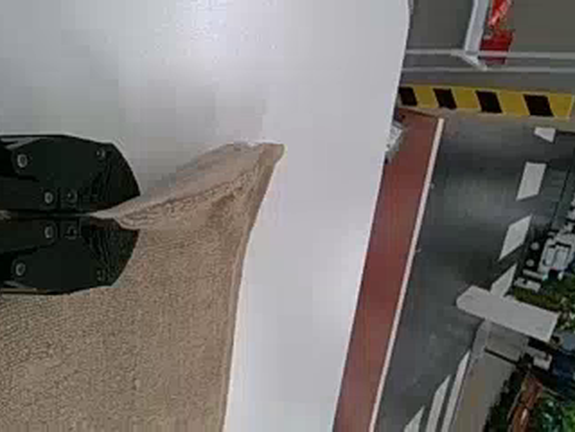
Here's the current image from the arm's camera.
Of pixel x=338, y=287 and pixel x=486, y=321, the camera is farther from pixel x=486, y=321.
In the real scene, pixel x=327, y=123 and pixel x=486, y=321 are separated by six hundred fifty-one centimetres, point to point.
From the lens, pixel x=482, y=353 is about six hundred ten centimetres away.
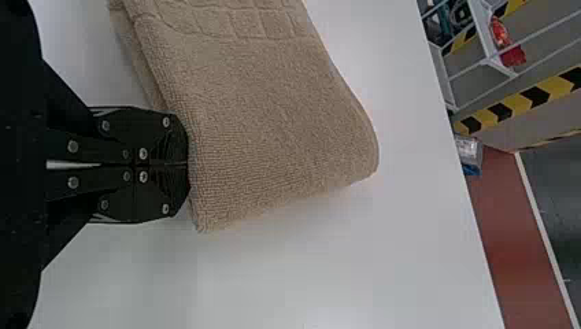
Of pixel x=456, y=43 and pixel x=462, y=224, the camera is farther from pixel x=456, y=43.
In the real scene, pixel x=365, y=306 and pixel x=456, y=43 are separated by two hundred thirty-nine centimetres, point to point.
From the lens, pixel x=193, y=310 is about nineteen centimetres away.
